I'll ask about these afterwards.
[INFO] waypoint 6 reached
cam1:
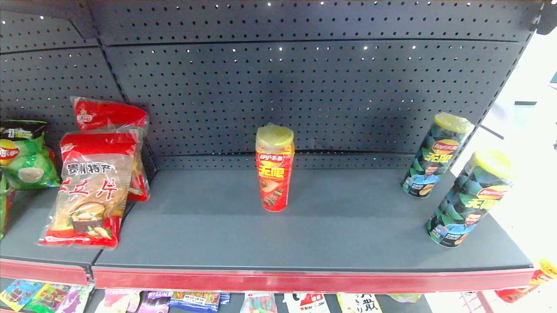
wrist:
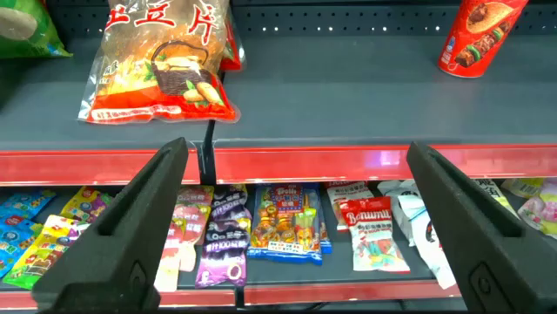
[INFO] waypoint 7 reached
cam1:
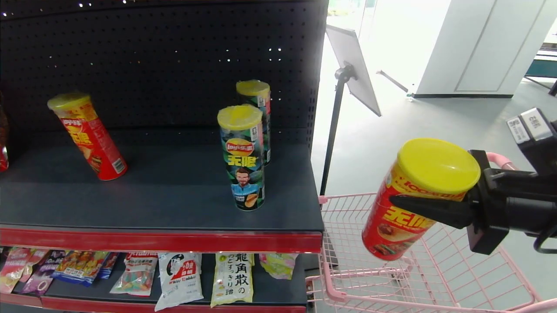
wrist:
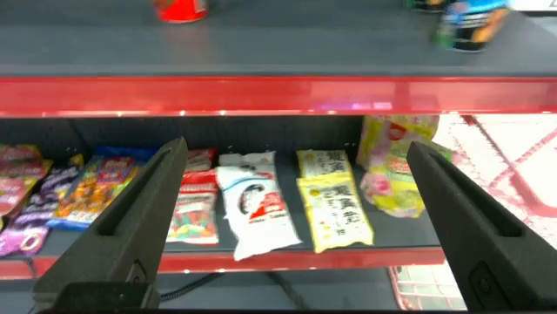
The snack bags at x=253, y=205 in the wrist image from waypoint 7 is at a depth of 57.8 centimetres.
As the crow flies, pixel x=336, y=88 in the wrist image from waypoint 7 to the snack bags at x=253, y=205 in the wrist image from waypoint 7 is 34.7 centimetres.
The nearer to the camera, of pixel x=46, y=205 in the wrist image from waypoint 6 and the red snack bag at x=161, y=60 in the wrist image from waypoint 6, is the red snack bag at x=161, y=60 in the wrist image from waypoint 6.
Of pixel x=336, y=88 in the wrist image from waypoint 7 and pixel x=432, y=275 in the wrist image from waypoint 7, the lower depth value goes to pixel x=336, y=88 in the wrist image from waypoint 7.
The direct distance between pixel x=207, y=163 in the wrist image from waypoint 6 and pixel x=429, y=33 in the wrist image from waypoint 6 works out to 44.9 centimetres.
